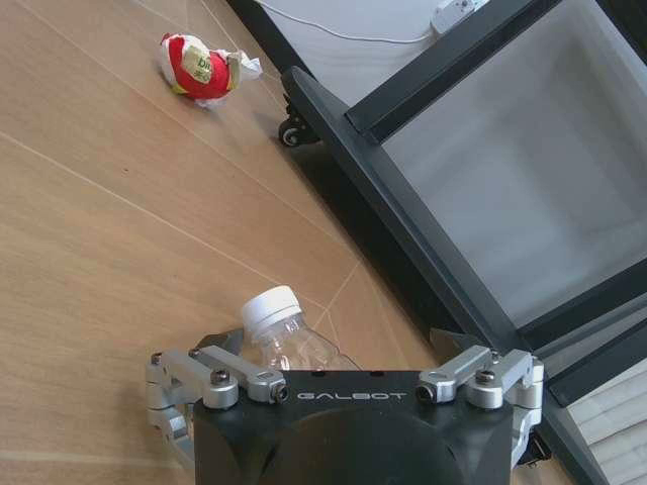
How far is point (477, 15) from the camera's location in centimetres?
57.1

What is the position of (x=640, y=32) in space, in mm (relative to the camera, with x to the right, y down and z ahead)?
(561, -371, 678)

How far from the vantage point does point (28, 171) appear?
0.597ft

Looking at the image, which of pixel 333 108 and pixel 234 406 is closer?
pixel 234 406

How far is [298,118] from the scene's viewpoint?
54.3cm

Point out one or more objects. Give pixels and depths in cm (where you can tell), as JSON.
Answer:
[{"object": "red-and-white wrapper", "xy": [201, 68], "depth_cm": 35.2}, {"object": "small clear bottle", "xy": [276, 321]}]

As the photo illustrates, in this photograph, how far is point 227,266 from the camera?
269 millimetres

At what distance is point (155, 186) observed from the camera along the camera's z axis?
10.06 inches

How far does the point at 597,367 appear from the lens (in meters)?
0.57

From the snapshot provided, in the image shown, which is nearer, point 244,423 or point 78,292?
point 244,423

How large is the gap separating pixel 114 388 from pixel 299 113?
0.46 metres

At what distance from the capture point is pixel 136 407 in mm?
156

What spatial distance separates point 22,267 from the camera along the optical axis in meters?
0.15

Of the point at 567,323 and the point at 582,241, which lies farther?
the point at 582,241

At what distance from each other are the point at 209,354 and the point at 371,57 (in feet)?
2.88

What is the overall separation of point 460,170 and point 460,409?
0.83 meters

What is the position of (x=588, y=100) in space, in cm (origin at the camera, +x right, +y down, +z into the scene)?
(54.4, -29.3, 78.1)

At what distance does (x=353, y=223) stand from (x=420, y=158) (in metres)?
0.35
